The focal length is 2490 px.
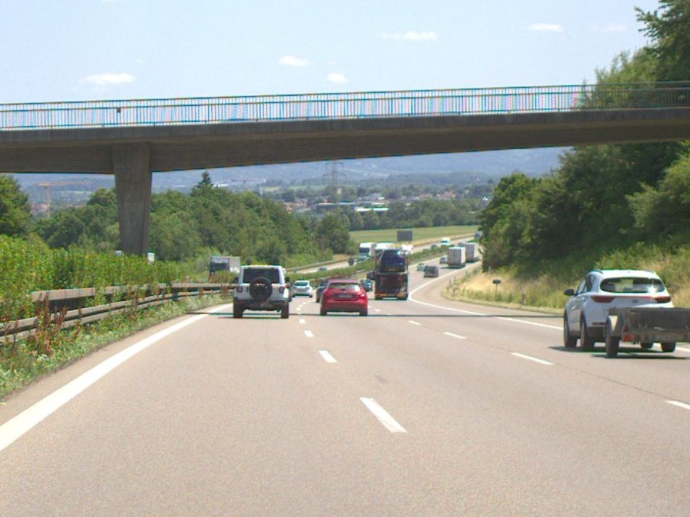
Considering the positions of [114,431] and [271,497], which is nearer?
[271,497]

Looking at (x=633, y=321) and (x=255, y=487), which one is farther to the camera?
(x=633, y=321)

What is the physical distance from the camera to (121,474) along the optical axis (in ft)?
58.0

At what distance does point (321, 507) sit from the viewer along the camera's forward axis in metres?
15.5

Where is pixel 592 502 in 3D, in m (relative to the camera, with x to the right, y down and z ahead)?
(1.60, 1.57, 16.18)

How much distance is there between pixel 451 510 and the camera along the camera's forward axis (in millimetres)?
15393

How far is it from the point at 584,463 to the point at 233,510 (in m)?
4.83

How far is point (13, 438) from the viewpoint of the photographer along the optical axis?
2105cm

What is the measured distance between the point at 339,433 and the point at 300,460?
3.09 m

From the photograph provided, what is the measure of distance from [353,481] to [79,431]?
527 cm

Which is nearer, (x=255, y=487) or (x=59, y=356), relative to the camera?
(x=255, y=487)

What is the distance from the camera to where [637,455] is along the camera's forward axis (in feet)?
66.3

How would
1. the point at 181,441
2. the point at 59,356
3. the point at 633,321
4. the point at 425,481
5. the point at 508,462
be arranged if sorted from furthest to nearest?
the point at 633,321 → the point at 59,356 → the point at 181,441 → the point at 508,462 → the point at 425,481

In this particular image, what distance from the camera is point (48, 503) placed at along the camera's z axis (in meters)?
15.5

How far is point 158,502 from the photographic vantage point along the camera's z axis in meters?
15.8

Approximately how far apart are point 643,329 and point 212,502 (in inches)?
1186

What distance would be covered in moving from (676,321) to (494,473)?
2673cm

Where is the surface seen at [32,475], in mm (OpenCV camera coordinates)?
(-2218, 1529, 17532)

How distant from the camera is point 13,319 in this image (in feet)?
110

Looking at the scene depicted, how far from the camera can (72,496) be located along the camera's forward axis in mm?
15991

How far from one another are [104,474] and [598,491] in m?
3.53

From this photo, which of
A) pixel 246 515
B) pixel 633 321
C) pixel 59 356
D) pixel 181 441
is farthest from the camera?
pixel 633 321

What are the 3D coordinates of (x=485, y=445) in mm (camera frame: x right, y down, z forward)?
(1186, 1568, 21002)
